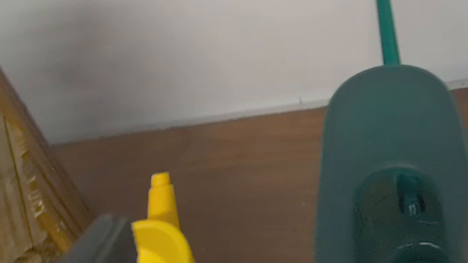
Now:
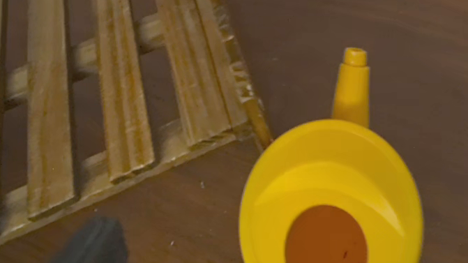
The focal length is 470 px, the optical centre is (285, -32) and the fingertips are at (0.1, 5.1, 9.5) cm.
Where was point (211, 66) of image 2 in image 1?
[22, 211]
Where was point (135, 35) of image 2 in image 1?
out of view
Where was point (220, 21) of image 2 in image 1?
[28, 173]
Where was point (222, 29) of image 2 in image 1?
[31, 174]
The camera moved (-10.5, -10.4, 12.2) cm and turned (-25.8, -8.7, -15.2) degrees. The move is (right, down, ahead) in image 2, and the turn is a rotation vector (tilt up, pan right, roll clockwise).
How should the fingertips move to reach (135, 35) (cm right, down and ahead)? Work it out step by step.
Match in image 1: out of view, so can't triangulate
Depth by eye ≈ 29.2 cm
Right of the camera ≈ -9.3 cm
Down from the camera ≈ 3.9 cm
From the fingertips = (right, down, depth) - fingertips = (-9.3, 3.9, 29.2) - (0.1, 5.1, 9.5) = (-9.4, -1.2, 19.7) cm
If I closed now, would that point be between the fingertips? no
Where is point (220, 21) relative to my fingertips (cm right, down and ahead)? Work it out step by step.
Match in image 1: (28, 173)
Lens distortion: small, but non-square pixels can throw off triangulation
Depth by eye ≈ 26.6 cm
Right of the camera ≈ -3.7 cm
Down from the camera ≈ 2.8 cm
From the fingertips = (right, down, depth) - fingertips = (-3.7, 2.8, 26.6) - (0.1, 5.1, 9.5) = (-3.8, -2.3, 17.1) cm
If I closed now, would that point be between the fingertips? no
